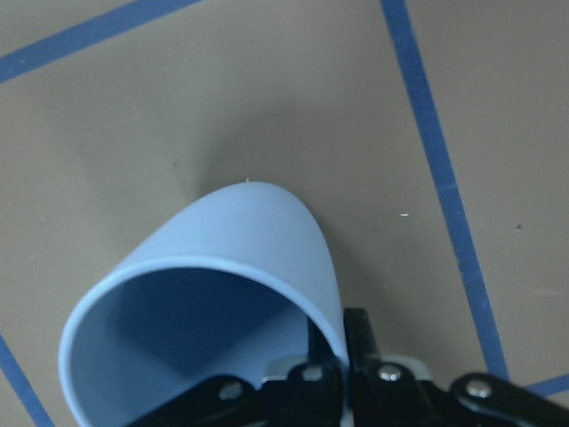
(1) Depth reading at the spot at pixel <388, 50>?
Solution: Roughly 189 millimetres.
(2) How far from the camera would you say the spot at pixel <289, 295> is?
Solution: I'd say 124 millimetres.
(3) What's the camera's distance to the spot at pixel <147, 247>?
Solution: It's roughly 143 millimetres from the lens.
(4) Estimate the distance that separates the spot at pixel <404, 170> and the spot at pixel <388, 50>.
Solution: The distance is about 49 millimetres.
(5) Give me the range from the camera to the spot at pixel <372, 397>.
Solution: Around 105 millimetres.
